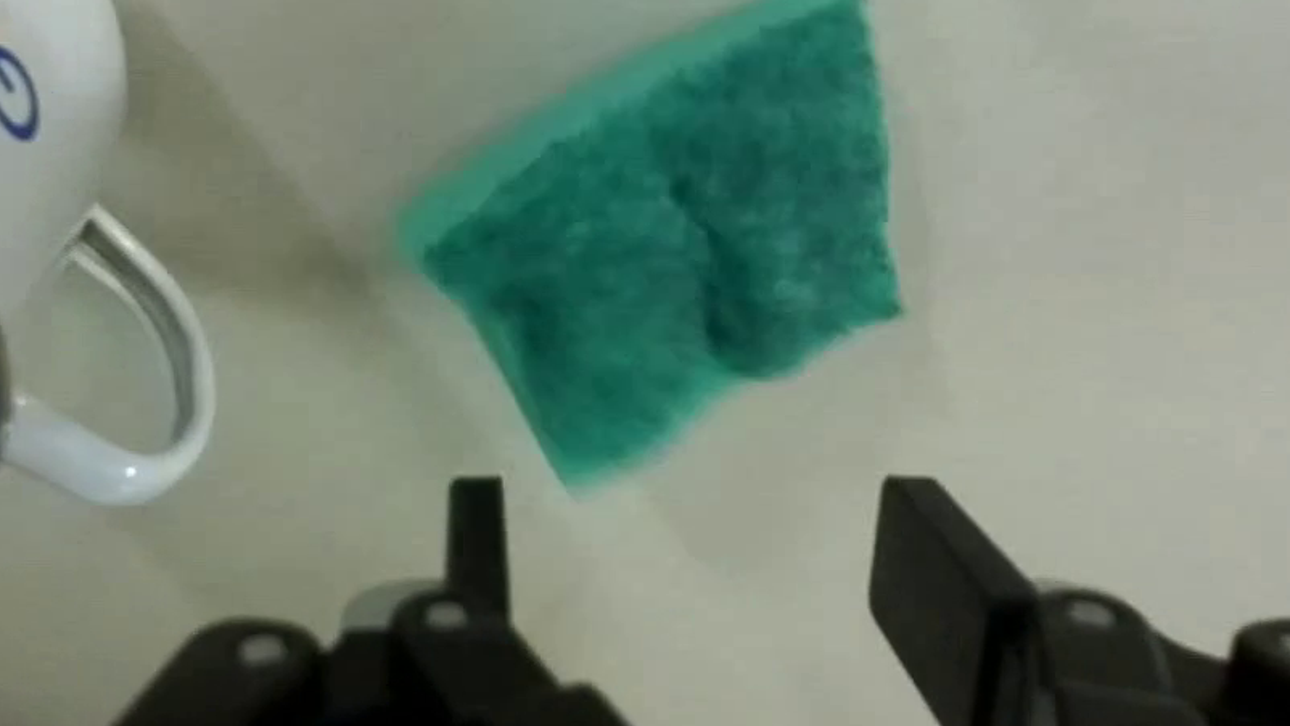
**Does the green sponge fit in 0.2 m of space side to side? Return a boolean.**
True

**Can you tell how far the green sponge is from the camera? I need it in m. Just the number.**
0.220

